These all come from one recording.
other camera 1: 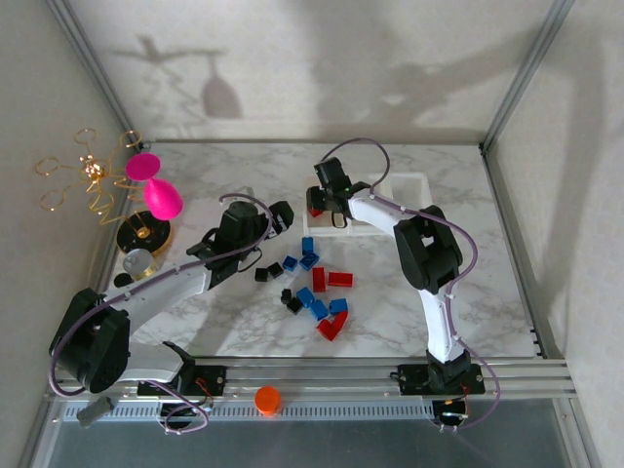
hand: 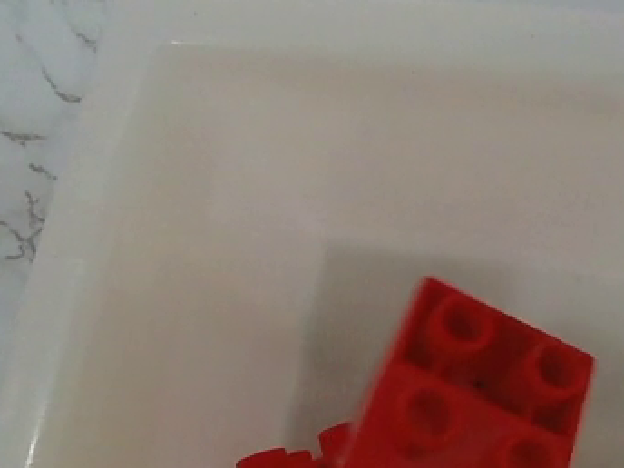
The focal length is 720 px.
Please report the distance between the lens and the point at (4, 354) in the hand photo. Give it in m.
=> 0.181 meters
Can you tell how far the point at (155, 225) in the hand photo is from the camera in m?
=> 0.180 meters
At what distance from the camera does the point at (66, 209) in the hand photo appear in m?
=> 0.189 meters
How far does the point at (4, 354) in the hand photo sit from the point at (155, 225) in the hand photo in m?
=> 0.049 meters
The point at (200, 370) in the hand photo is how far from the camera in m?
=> 0.165 meters
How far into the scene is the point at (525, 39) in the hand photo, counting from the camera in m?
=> 0.168 meters
